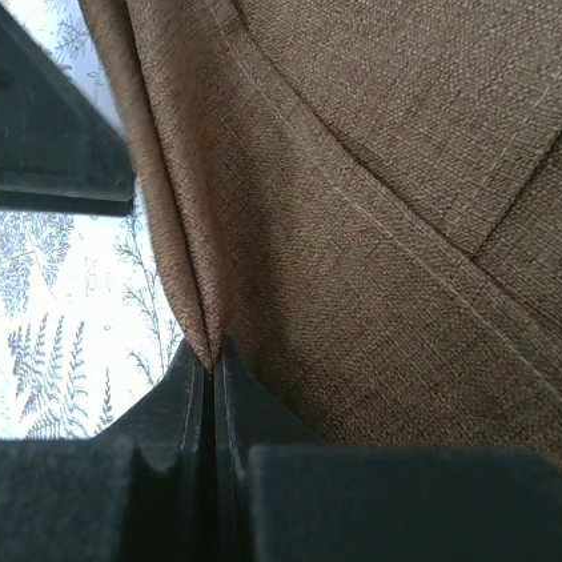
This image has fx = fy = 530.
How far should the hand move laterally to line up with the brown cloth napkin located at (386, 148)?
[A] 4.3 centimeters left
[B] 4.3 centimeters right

B

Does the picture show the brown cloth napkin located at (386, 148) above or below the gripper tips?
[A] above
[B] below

A

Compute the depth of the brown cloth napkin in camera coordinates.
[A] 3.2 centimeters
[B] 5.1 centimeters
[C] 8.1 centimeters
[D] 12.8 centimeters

D

